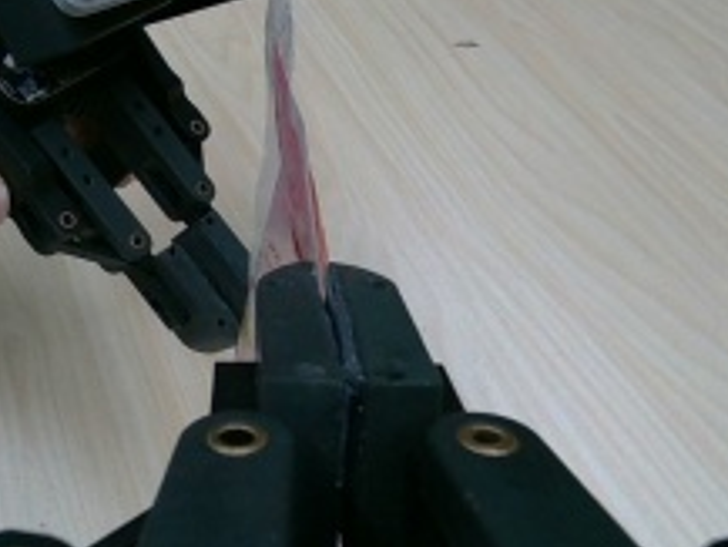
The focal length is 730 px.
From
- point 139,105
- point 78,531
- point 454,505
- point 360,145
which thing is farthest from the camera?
point 360,145

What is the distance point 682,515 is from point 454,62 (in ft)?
0.908

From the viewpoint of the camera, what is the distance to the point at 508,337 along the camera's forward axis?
0.343m

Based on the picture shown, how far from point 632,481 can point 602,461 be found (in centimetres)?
1.3

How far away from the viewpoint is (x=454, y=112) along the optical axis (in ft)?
1.401

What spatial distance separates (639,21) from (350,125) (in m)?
0.202

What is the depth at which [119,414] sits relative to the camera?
12.11 inches

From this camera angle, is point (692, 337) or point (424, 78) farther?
point (424, 78)

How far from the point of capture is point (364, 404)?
3.21 inches

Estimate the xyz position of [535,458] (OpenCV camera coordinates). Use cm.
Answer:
(1.6, 1.8, 7.4)

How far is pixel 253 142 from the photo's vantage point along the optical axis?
40.6cm

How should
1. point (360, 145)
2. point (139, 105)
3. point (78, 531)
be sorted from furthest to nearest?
point (360, 145) → point (78, 531) → point (139, 105)

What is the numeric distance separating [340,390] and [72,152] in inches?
6.06

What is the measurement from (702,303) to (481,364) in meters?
0.110

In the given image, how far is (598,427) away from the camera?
1.054 ft

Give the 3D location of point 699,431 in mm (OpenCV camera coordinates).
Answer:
(137, 66, 324)

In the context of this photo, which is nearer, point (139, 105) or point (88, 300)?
point (139, 105)

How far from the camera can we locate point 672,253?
1.238ft

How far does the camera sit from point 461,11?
48.2 centimetres

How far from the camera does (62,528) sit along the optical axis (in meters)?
0.277

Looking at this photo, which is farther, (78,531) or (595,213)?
(595,213)

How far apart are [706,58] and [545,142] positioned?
4.98 inches

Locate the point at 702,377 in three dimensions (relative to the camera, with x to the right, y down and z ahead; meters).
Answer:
(0.144, 0.045, 0.338)
